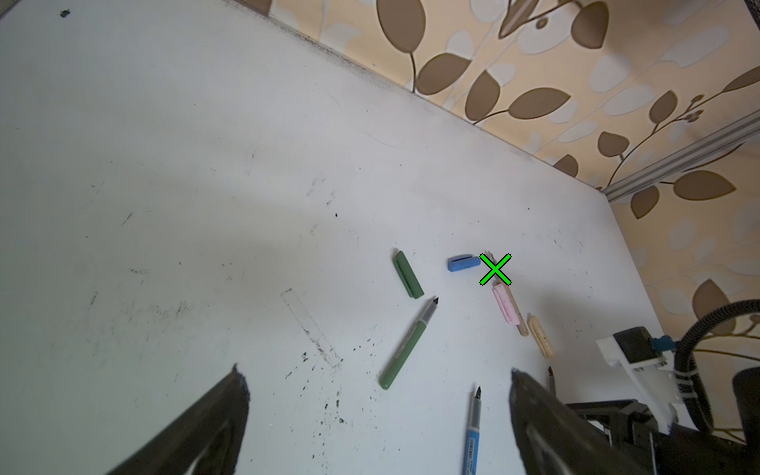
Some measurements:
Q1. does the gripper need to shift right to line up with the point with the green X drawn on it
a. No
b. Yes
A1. b. Yes

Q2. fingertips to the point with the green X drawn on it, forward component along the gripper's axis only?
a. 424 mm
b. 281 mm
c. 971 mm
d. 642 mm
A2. b. 281 mm

